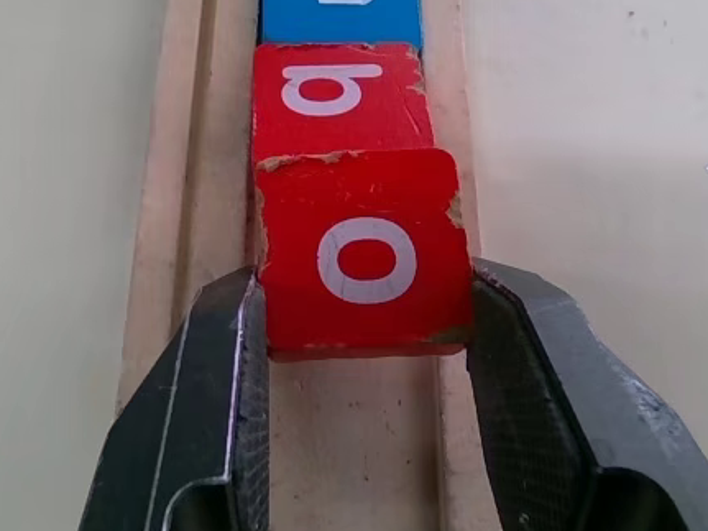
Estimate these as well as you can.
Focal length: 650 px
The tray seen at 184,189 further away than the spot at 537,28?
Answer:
No
